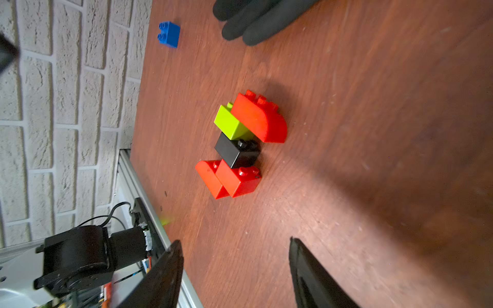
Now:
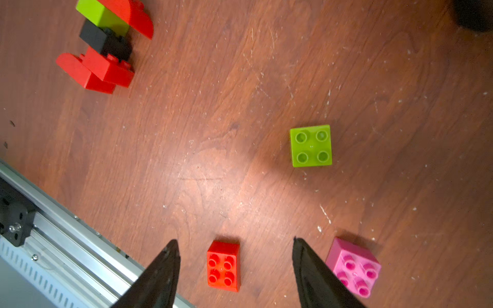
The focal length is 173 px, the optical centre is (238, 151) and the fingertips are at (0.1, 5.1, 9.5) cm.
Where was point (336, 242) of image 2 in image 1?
out of view
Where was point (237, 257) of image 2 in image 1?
out of view
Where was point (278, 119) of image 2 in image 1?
out of view
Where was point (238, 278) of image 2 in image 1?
out of view
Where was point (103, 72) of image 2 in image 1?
[233, 188]
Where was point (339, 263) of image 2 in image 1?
out of view
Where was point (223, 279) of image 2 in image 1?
out of view
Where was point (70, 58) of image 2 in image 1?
[205, 166]
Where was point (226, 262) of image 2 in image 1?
out of view
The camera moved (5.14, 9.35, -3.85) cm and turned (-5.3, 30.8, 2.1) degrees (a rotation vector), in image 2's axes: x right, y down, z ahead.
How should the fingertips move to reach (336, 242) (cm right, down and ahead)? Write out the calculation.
Same point in image 1: out of view, so can't triangulate
Estimated depth ~ 16.1 cm
Right of the camera ~ 9.2 cm
Down from the camera ~ 8.0 cm
From the fingertips = (right, down, depth) - fingertips = (9.2, 8.0, 16.1) - (0.1, 5.1, 9.5) = (9.1, 2.9, 6.6) cm
Is that point where the fingertips would close? no
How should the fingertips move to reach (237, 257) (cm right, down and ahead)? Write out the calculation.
Same point in image 1: out of view, so can't triangulate
Estimated depth ~ 18.1 cm
Right of the camera ~ 0.0 cm
Down from the camera ~ 10.4 cm
From the fingertips = (right, down, depth) - fingertips = (0.0, 10.4, 18.1) - (0.1, 5.1, 9.5) = (-0.1, 5.3, 8.6) cm
Is that point where the fingertips would close? no
